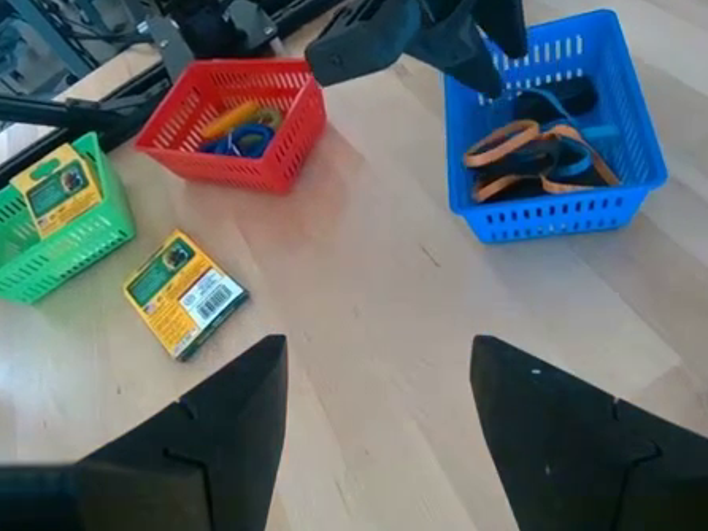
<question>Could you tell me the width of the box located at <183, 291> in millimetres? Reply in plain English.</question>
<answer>Side to side, the width of the box located at <183, 291> is about 71 millimetres.</answer>
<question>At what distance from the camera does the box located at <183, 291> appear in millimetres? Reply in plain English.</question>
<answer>The box located at <183, 291> lies at roughly 410 millimetres from the camera.</answer>
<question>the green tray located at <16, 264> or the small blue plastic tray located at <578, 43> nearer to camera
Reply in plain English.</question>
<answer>Measured from the camera, the closer of the green tray located at <16, 264> and the small blue plastic tray located at <578, 43> is the small blue plastic tray.</answer>
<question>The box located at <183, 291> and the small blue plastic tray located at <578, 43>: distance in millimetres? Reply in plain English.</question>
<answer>distance from the box located at <183, 291> to the small blue plastic tray located at <578, 43> is roughly 344 millimetres</answer>
